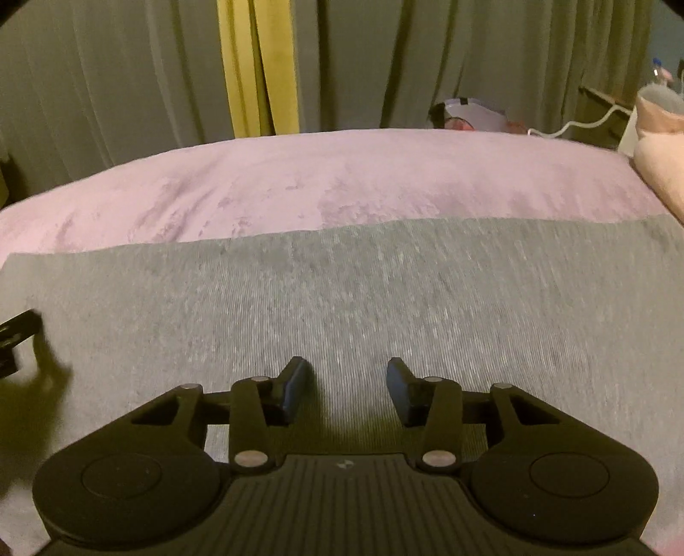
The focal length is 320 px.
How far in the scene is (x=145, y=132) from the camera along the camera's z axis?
90.7cm

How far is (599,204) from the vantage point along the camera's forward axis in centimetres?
25.5

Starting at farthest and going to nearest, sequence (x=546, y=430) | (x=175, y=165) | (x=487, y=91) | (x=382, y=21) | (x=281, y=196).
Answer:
(x=487, y=91)
(x=382, y=21)
(x=175, y=165)
(x=281, y=196)
(x=546, y=430)

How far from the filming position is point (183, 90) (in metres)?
0.823

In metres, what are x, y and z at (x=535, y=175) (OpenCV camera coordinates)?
(0.205, -0.129, 0.289)

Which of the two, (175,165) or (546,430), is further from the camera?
(175,165)

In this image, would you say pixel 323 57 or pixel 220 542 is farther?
pixel 323 57

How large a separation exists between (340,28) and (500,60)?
1.909ft

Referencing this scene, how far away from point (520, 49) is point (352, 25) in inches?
24.44

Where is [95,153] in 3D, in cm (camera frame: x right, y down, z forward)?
(-104.0, -57.4, 90.9)

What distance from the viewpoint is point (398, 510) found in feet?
0.145

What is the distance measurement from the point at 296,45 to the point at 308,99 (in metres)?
0.192

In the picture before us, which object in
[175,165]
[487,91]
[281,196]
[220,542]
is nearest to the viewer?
[220,542]

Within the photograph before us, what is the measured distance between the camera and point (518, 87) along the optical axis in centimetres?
90.3

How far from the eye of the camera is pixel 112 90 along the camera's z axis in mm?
741

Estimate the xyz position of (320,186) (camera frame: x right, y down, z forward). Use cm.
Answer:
(-2.4, -9.5, 27.2)

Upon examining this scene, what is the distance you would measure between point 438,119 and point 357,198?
1.010 meters

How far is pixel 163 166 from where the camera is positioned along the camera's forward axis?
1.089 feet

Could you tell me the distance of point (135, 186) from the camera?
0.306 m

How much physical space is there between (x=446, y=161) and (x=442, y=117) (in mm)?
914

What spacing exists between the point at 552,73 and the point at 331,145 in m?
1.179

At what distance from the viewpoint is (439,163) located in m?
0.299

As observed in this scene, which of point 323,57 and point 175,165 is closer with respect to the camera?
point 175,165
